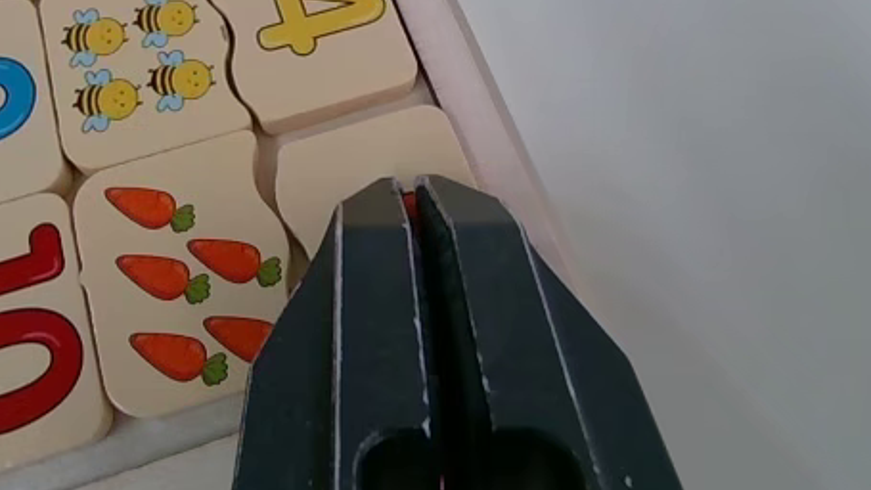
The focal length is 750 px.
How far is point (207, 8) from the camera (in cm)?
12.1
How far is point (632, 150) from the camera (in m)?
0.115
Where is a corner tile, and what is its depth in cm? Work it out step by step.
Pixel: (349, 161)
Endpoints: (278, 207), (452, 131)
Size in pixels = sqrt((452 - 278)^2 + (207 - 131)^2) = 190 px
True size: about 2.8 cm
Distance = focal length * true size / size in pixels = 750 * 2.8 / 190 = 11.1 cm
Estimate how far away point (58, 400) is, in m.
0.097
